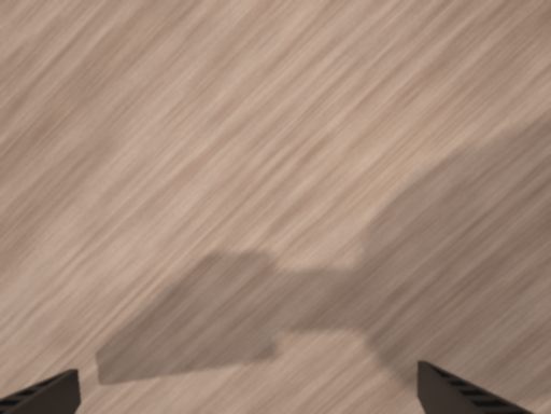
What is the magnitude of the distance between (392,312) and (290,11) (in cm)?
9.0

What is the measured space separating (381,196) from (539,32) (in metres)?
0.061

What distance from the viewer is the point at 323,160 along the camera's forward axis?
94 mm

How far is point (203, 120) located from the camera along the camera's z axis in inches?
3.64

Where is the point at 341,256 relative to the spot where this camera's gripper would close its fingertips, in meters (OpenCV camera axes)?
(0.027, -0.036, 0.002)

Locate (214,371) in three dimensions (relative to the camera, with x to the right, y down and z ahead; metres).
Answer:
(-0.019, 0.050, 0.102)

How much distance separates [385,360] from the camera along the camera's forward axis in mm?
102

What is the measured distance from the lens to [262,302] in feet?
0.327

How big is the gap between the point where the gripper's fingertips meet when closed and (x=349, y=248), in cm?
4.8

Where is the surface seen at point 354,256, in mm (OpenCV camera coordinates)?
(23, 14, 98)

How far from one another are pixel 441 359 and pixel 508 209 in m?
0.049

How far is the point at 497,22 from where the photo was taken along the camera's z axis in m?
0.090

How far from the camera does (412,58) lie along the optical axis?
91 mm

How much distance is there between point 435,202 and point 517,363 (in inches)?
2.27

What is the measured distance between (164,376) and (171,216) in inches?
1.96

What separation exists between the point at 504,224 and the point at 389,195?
0.035 meters

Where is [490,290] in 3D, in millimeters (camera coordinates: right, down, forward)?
(64, 25, 100)

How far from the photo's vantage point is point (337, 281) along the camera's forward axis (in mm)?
99

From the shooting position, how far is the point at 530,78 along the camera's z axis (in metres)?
0.092

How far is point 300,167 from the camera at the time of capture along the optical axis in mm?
94
